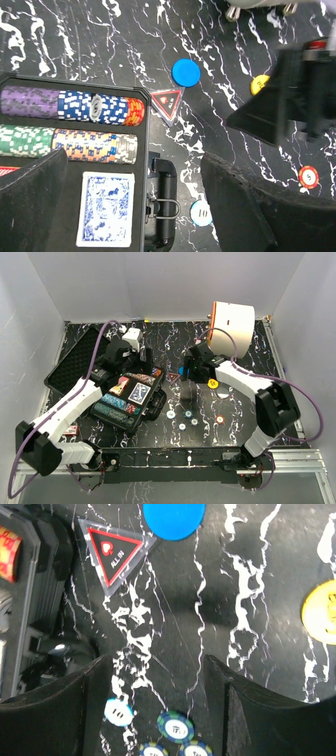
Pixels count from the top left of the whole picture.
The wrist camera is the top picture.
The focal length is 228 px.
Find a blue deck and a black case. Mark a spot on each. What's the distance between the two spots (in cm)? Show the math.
Blue deck: at (105, 209), depth ≈ 28.3 cm
Black case: at (144, 157), depth ≈ 30.7 cm
Gap in the image plane ≈ 8.0 cm
Depth gap = 30.7 - 28.3 = 2.4 cm
Total distance = √(gap in the image plane² + depth gap²) = √(8.0² + 2.4²) = 8.4 cm
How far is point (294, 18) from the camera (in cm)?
45.2
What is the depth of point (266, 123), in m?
0.243
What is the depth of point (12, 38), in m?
0.354
